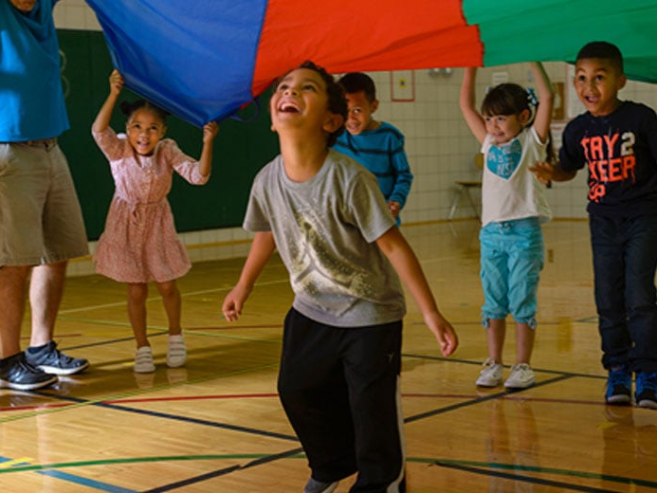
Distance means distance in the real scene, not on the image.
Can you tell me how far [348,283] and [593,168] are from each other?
4.55ft

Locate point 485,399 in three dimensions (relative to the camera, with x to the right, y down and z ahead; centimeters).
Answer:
(52, 50, 362)

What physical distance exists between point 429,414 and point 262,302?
116 inches

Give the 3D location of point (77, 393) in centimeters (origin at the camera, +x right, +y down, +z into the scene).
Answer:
(-89, 52, 390)

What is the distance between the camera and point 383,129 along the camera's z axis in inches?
152

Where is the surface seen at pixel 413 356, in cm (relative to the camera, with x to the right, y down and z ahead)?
(35, 45, 447)

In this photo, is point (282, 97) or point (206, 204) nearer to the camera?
point (282, 97)

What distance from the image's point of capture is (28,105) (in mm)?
3974

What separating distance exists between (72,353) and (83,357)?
0.47ft

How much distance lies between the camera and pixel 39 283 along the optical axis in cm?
420

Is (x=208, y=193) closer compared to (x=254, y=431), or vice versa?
(x=254, y=431)

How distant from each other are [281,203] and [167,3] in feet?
4.11

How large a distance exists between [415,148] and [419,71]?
82 centimetres

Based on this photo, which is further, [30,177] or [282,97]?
[30,177]

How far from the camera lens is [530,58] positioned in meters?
3.69

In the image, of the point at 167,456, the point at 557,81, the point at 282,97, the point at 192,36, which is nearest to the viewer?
the point at 282,97

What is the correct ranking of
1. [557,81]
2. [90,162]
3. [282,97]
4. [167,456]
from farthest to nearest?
[557,81]
[90,162]
[167,456]
[282,97]

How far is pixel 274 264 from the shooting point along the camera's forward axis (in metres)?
8.41

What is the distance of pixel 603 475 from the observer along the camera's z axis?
2.71 m

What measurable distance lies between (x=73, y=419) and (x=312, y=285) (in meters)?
1.38

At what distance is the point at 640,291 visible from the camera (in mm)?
3399

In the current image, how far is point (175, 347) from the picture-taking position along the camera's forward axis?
173 inches

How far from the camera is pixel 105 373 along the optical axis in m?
4.30
